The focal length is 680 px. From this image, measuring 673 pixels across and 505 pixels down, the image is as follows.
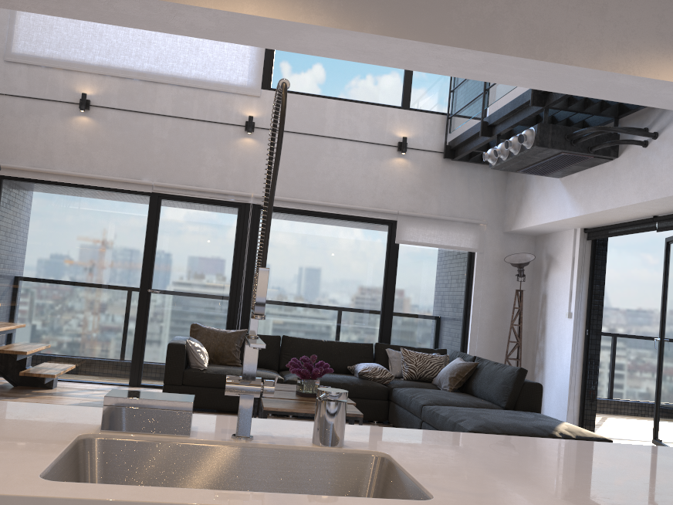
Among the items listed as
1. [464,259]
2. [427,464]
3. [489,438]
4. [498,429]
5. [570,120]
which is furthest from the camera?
[464,259]

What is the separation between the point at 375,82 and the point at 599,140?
2.90 meters

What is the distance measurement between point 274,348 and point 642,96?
14.3 ft

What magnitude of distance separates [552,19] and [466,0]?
409 millimetres

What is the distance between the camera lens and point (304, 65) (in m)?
7.62

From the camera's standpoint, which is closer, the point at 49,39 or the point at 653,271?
the point at 49,39

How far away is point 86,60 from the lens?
23.5 feet

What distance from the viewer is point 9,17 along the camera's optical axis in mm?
7056

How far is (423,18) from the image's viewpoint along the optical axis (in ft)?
9.90

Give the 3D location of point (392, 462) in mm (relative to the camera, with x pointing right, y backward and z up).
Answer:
(128, -1564, -482)

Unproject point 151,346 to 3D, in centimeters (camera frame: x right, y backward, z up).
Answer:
(-195, -718, -99)

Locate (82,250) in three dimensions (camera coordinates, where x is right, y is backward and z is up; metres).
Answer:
(-2.65, -7.10, 0.02)

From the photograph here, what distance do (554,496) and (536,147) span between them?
461cm

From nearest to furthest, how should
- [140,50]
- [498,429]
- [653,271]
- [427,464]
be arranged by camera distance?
[427,464] → [498,429] → [140,50] → [653,271]

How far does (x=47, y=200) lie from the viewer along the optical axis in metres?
7.07

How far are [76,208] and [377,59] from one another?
484 cm

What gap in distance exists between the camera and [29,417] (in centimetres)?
162

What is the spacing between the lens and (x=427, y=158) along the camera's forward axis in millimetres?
7733

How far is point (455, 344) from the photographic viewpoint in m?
7.74

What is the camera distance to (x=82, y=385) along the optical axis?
6.82 metres

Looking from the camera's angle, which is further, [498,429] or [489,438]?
[498,429]

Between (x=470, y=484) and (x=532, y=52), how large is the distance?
227 cm
